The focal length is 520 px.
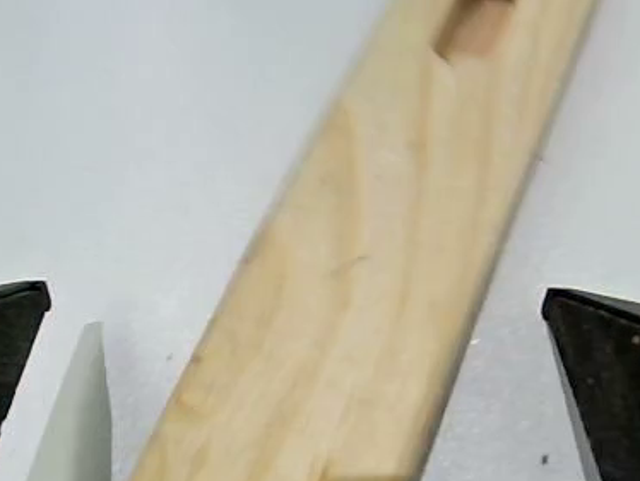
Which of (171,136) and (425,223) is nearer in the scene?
(425,223)

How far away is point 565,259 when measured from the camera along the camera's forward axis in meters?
0.11

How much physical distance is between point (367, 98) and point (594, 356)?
61 mm

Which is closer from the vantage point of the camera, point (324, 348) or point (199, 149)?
point (324, 348)

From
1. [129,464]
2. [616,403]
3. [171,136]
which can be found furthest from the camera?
[171,136]

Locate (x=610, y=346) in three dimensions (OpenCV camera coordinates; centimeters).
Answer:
(4.4, 1.6, 8.0)

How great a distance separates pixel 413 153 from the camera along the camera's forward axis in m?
0.10

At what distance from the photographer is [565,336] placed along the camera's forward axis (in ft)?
0.28

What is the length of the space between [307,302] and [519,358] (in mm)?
45

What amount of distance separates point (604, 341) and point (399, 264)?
33 millimetres

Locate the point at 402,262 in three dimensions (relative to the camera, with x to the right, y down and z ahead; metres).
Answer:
(0.014, 0.004, 0.088)

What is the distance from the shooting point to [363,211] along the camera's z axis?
0.09 meters

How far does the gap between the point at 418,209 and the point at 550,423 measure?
0.05 m

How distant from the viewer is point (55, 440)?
0.10 meters

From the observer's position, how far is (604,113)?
0.12 meters

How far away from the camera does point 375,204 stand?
3.66 inches

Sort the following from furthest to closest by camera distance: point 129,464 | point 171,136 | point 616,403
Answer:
point 171,136 → point 129,464 → point 616,403

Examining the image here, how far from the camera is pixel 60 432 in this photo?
0.10 metres

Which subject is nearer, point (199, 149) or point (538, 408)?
point (538, 408)

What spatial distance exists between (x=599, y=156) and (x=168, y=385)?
10.3 centimetres

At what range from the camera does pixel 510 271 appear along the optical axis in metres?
0.11

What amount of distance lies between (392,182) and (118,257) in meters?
0.07

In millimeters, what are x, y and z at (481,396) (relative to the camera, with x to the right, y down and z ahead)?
(31, 30, 99)
